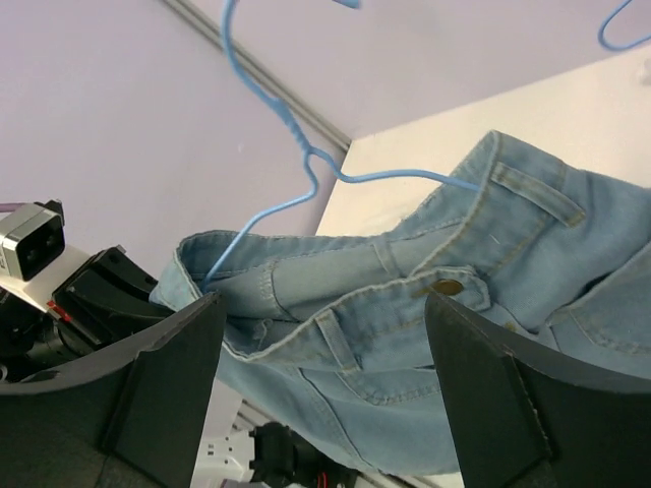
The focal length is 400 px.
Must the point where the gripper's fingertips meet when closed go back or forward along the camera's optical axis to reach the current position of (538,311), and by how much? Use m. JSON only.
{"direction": "forward", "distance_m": 0.091}

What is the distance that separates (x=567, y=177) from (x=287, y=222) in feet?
2.84

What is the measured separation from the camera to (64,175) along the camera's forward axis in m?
0.73

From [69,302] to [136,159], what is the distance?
60.5cm

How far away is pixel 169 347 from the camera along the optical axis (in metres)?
0.10

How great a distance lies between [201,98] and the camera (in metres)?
0.90

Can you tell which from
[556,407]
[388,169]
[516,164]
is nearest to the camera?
[556,407]

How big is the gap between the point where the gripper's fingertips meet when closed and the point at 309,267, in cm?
11.7

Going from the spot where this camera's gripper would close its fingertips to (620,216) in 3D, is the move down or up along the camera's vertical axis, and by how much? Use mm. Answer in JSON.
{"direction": "up", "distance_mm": 38}

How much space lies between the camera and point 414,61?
801mm

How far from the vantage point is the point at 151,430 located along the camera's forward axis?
0.09m

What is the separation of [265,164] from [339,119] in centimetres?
23.9

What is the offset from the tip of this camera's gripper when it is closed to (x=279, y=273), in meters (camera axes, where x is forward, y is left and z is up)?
(0.121, 0.032, 0.002)

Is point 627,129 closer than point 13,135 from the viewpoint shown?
Yes

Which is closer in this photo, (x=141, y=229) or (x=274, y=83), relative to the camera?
(x=141, y=229)

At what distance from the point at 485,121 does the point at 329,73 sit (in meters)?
0.37

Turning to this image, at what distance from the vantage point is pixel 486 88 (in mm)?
803

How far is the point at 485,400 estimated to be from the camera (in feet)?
0.31

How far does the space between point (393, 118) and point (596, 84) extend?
1.470ft

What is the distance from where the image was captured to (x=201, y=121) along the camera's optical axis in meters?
0.90

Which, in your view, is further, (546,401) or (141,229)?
(141,229)

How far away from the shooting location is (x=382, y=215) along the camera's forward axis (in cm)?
90.1

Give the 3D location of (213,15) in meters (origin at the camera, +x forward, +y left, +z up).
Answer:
(0.875, 0.258, 0.517)

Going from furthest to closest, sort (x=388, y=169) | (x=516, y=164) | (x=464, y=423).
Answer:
(x=388, y=169)
(x=516, y=164)
(x=464, y=423)

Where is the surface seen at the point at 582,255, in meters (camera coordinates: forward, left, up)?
(0.228, -0.146, -0.004)

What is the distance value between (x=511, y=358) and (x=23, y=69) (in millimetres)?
908

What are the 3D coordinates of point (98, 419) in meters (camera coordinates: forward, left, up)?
(0.066, 0.039, -0.029)
